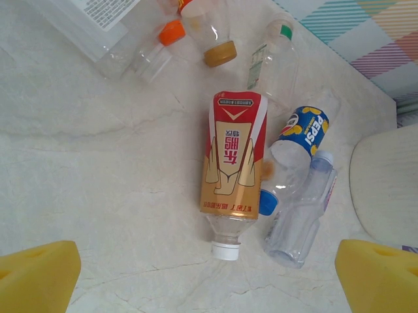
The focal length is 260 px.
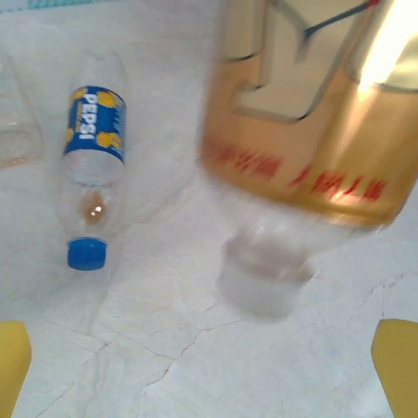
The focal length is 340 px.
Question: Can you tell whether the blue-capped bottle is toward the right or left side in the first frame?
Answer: right

